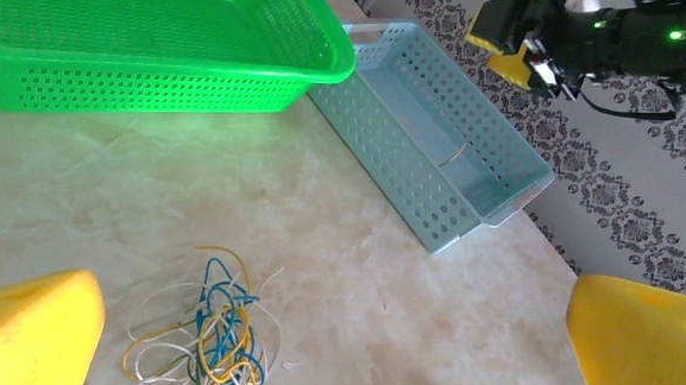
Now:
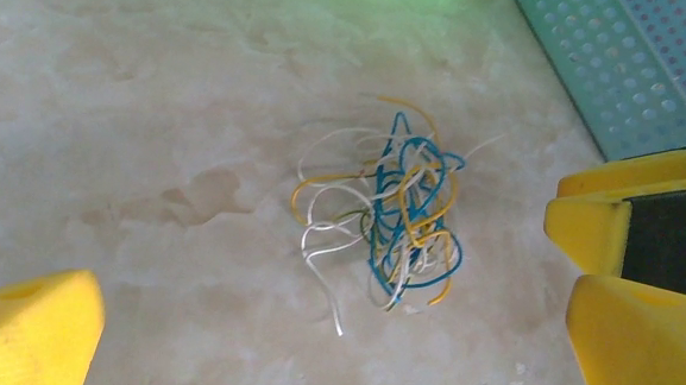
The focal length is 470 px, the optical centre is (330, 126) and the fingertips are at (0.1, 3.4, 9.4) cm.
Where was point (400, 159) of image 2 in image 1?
[208, 306]
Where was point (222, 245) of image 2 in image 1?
out of view
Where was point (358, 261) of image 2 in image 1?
out of view
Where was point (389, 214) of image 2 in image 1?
[207, 354]
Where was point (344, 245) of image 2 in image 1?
out of view
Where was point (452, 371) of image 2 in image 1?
out of view
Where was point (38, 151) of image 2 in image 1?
out of view
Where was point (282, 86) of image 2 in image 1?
[109, 257]
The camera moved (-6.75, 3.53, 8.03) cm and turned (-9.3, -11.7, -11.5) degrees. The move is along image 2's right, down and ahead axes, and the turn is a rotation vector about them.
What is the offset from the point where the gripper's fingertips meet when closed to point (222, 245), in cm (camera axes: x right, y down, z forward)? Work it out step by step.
Match in image 1: out of view, so can't triangulate
Depth by eye ≈ 22.9 cm
Right of the camera = (x − centre x) × depth ÷ focal length = (222 − 330) × 22.9 ÷ 470 = -5.3 cm
Down from the camera = (y − centre y) × depth ÷ focal length = (245 − 126) × 22.9 ÷ 470 = 5.8 cm
From the fingertips = (right, down, depth) − fingertips = (-5.3, 5.8, 22.9) − (0.1, 3.4, 9.4) = (-5.4, 2.4, 13.5) cm
If I closed now, would that point be between the fingertips? no
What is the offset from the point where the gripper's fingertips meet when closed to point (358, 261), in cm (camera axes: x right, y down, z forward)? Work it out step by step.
Match in image 1: out of view, so can't triangulate
Depth by eye ≈ 25.9 cm
Right of the camera = (x − centre x) × depth ÷ focal length = (358 − 330) × 25.9 ÷ 470 = 1.5 cm
Down from the camera = (y − centre y) × depth ÷ focal length = (261 − 126) × 25.9 ÷ 470 = 7.4 cm
From the fingertips = (right, down, depth) − fingertips = (1.5, 7.4, 25.9) − (0.1, 3.4, 9.4) = (1.4, 4.0, 16.5) cm
If I closed now, would that point be between the fingertips? no
